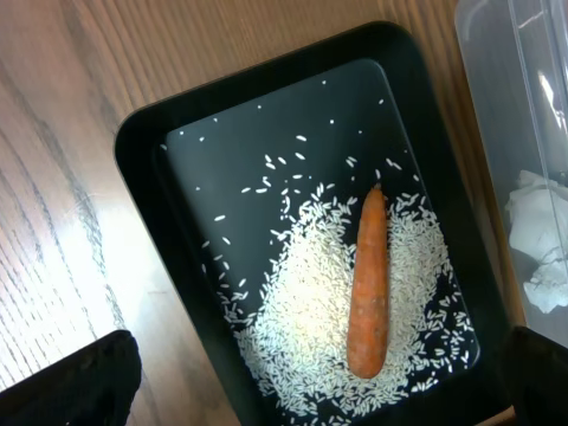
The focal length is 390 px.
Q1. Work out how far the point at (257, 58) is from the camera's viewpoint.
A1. 10.0 inches

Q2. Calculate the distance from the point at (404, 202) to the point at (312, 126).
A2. 3.3 inches

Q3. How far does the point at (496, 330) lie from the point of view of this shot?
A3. 10.4 inches

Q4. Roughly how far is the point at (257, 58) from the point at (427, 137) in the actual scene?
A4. 4.9 inches

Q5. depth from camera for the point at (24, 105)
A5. 10.0 inches

